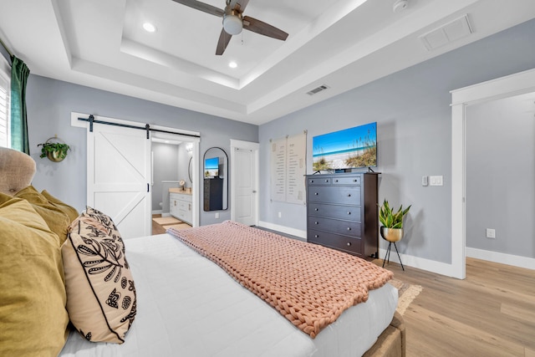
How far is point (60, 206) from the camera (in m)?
1.24
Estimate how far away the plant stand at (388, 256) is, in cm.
283.2
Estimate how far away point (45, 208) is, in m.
0.99
